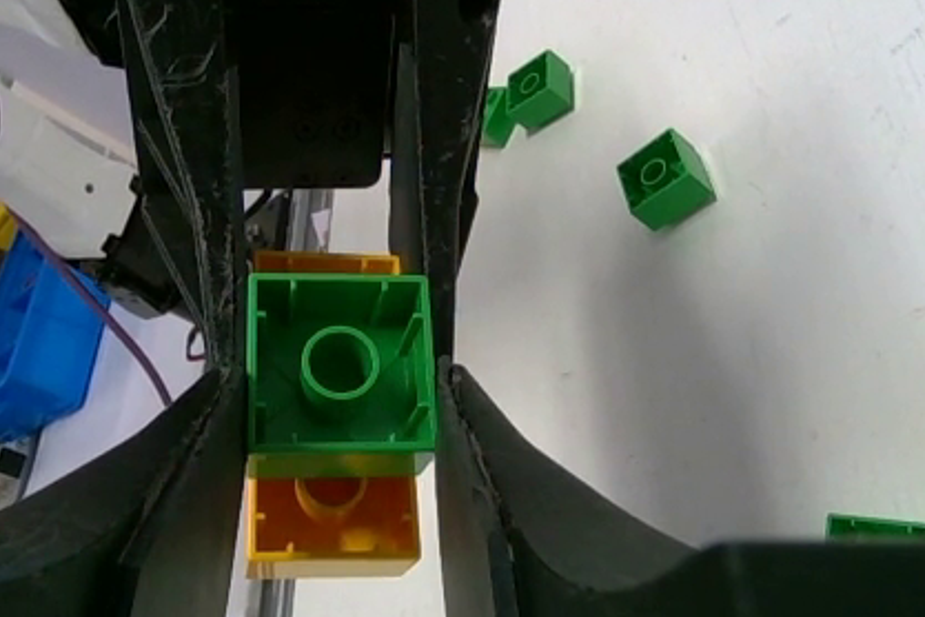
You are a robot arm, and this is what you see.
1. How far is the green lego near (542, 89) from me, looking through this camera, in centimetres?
48.3 centimetres, roughly.
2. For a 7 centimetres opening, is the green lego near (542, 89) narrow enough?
yes
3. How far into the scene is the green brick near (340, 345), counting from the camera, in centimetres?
Around 15.2 centimetres.
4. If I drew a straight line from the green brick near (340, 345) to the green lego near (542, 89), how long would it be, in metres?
My estimate is 0.364 metres.
